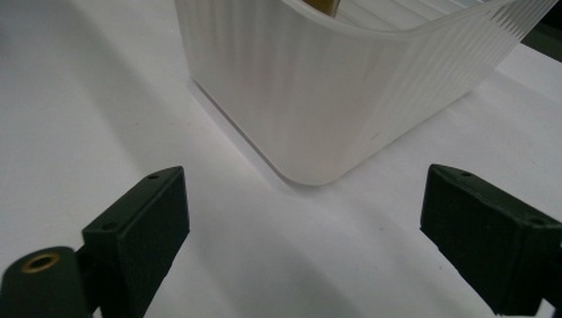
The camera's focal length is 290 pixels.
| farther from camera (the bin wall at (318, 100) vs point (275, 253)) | Point (275, 253) |
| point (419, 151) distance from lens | 19.6 cm |
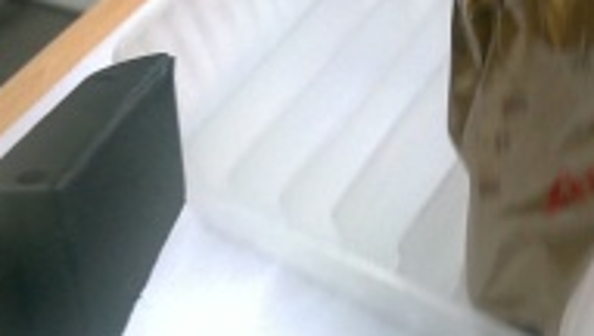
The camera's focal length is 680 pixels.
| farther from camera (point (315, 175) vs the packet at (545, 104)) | Point (315, 175) |
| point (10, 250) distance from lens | 7.8 cm |
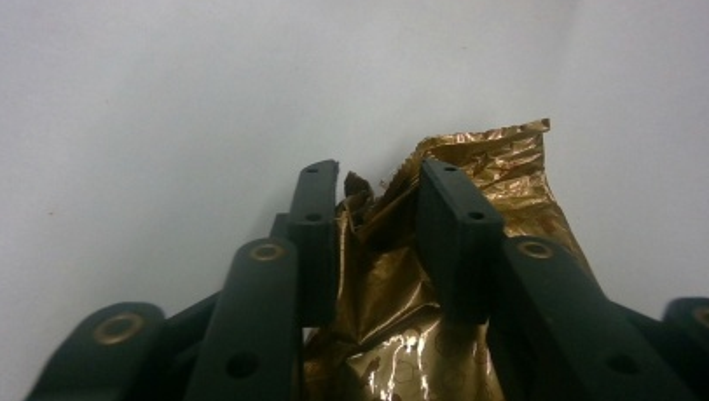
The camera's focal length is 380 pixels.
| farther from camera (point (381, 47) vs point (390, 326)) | Point (381, 47) |
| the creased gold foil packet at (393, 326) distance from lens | 8.3 cm |
